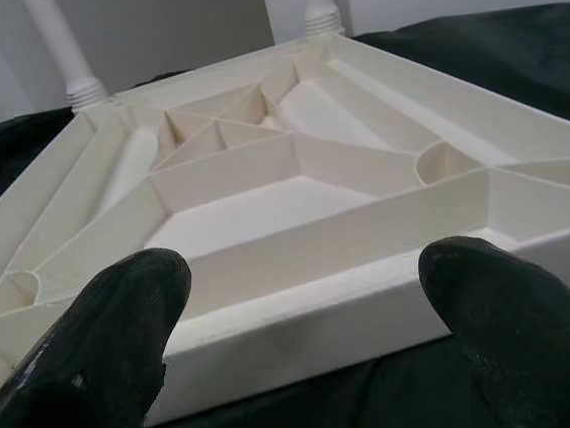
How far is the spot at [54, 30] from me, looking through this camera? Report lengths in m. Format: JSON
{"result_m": 0.469}
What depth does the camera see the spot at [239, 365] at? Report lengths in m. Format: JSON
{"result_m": 0.136}
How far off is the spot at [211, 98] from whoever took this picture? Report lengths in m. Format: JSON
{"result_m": 0.424}
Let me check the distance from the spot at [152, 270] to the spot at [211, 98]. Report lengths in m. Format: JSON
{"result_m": 0.369}
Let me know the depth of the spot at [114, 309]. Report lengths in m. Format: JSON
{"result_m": 0.067}
